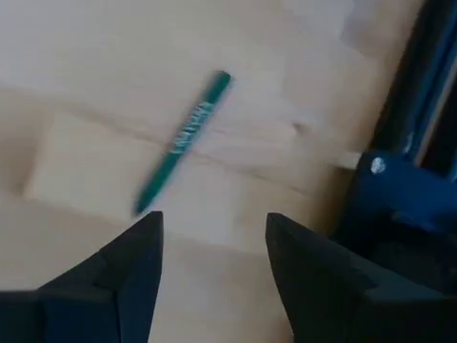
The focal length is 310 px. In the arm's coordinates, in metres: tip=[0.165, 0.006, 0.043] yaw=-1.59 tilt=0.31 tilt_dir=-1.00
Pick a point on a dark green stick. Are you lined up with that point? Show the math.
Dark green stick: pixel (183, 143)
Where the gripper would land: (179, 183)
Offset right in the picture ≈ 0.003 m
Offset up in the picture ≈ 0.022 m
Picture right, in the arm's axes = (cos(yaw), sin(yaw)) = (cos(-1.59), sin(-1.59)) = (-0.019, -1.000)
Picture up, in the arm's axes = (-sin(yaw), cos(yaw)) = (1.000, -0.019)
Move = offset right × picture right + offset up × picture up = 0.003 × (-0.019, -1.000) + 0.022 × (1.000, -0.019) = (0.022, -0.003) m
Target = tip + move = (0.165, 0.006) + (0.022, -0.003) = (0.187, 0.003) m
Distance to move = √(0.022² + (-0.003)²) = 0.022 m
Lined up (within 0.02 m)? 0.022 ≥ 0.02, so no
